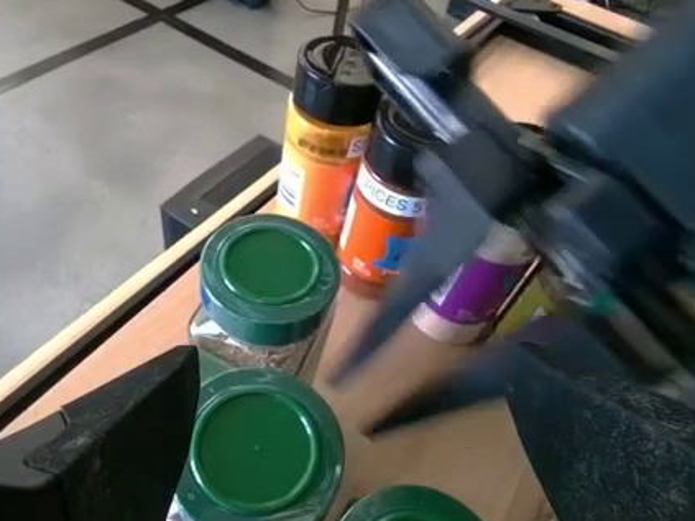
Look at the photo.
If a background remover erased everything farther away than the nearer of the green cap seen at x=270, y=260 and the purple-labelled jar seen at x=452, y=316, would the green cap seen at x=270, y=260 survive?
Options: no | yes
Answer:
yes
A bar sliding in from the right side of the image would reach which one last, the green cap seen at x=270, y=260 or the orange jar seen at x=386, y=202?
Options: the green cap | the orange jar
Answer:
the green cap
If I drag the purple-labelled jar seen at x=452, y=316 straight away from the green cap seen at x=270, y=260, which way does it move in the image, left or right?
Options: left | right
Answer:
right
Which way do you tap the orange jar seen at x=386, y=202, right or left in this view, to open the gap between it and the green-capped spice jar seen at x=258, y=484?
Options: left | right
Answer:
right
If pixels are streamed from the bottom row upward, does the purple-labelled jar seen at x=452, y=316 arrive after the orange jar seen at x=386, y=202?
Options: no | yes
Answer:
no
If a depth image from this camera shows near things brighter, would the green cap seen at x=270, y=260 appear brighter than the orange jar seen at x=386, y=202?
Options: yes | no
Answer:
yes
